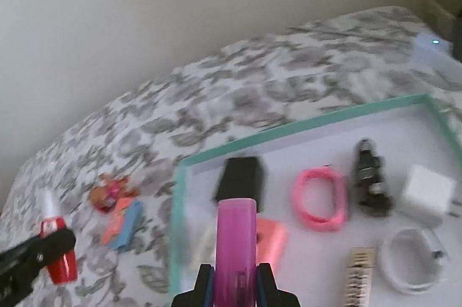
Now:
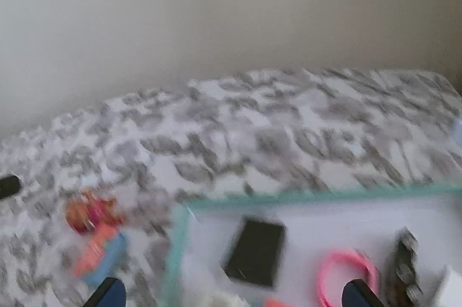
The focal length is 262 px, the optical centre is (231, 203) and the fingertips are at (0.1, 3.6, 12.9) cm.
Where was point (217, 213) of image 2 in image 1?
[207, 164]
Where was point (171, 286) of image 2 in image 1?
[176, 228]
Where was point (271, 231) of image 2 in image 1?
[247, 162]
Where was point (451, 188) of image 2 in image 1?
[408, 97]
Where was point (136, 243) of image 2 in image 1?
[149, 206]
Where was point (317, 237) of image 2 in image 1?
[290, 162]
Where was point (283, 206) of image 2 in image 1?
[258, 143]
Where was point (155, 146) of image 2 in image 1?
[153, 129]
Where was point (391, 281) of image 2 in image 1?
[356, 184]
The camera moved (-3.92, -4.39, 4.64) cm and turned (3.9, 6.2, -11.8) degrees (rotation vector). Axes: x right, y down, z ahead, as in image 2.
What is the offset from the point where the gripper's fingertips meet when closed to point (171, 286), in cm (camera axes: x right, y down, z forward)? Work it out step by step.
Match in image 1: (176, 228)
Lens distortion: too large to triangulate
Estimated depth ≈ 20.5 cm
Right of the camera ≈ -5.0 cm
Down from the camera ≈ 6.9 cm
Offset = (right, down, depth) − fingertips = (-5.0, 6.9, 20.5) − (0.1, 3.6, 12.9) = (-5.1, 3.3, 7.6) cm
If I closed now, would that point be between the fingertips? no
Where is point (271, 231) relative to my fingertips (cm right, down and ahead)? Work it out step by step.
Match in image 1: (247, 162)
Lens distortion: small
Corrected for the turn = (247, 162) rotated by (-3.9, -6.2, 11.8) degrees = (225, 181)
Shift in y = 181 − 231 = -50 px
Pixels from centre = 181 − 203 = -22 px
Depth = (focal length × move down − pixels from centre × move ahead) / shift = (262 × (-4.39) − (-22) × 4.64) / (-50) = (-1150.18 − (-102.08)) / (-50) = -1048.1 / (-50) = 21.0 cm
Right of the camera = (x − centre x) × depth / focal length = (271 − 231) × 21.0 / 262 = 3.2 cm
Down from the camera = (y − centre y) × depth / focal length = (231 − 203) × 21.0 / 262 = 2.2 cm
Offset = (right, down, depth) − fingertips = (3.2, 2.2, 21.0) − (0.1, 3.6, 12.9) = (3.1, -1.4, 8.1) cm
If I closed now, would that point be between the fingertips? no
